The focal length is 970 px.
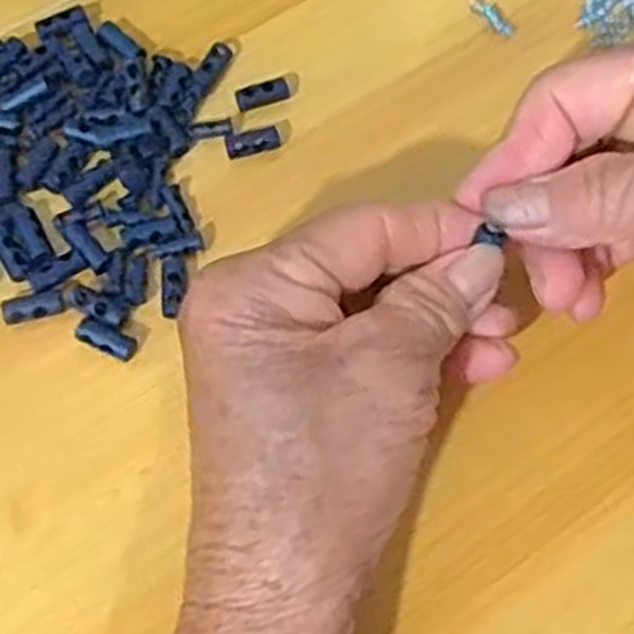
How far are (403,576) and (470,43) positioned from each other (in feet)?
0.613

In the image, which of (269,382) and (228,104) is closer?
(269,382)

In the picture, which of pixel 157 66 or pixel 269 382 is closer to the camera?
pixel 269 382

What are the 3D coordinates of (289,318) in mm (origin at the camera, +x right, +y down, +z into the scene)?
(-7, 0, 235)

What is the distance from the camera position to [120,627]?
0.892ft

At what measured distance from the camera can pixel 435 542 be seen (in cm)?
28.3

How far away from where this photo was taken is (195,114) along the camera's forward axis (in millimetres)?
324

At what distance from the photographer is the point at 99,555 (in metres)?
0.278

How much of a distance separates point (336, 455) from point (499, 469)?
8.7 cm

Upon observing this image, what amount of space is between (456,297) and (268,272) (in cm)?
5.4

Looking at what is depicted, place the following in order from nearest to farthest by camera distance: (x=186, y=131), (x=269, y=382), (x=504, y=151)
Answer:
(x=269, y=382), (x=504, y=151), (x=186, y=131)

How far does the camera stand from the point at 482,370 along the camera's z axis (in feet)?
0.884

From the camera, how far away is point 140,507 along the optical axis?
11.12 inches

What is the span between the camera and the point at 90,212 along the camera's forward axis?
0.309 m

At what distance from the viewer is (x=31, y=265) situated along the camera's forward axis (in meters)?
0.300

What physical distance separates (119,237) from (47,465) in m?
0.073

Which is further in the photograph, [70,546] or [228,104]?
[228,104]

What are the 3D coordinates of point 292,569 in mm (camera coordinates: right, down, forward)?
(-5, 55, 217)

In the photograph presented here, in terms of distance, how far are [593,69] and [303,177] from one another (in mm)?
107

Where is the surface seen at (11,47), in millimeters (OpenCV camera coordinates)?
(-104, -92, 327)

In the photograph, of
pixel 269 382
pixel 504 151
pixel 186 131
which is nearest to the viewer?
pixel 269 382

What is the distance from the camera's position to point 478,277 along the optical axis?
10.38 inches

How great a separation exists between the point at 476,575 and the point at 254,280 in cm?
11.1
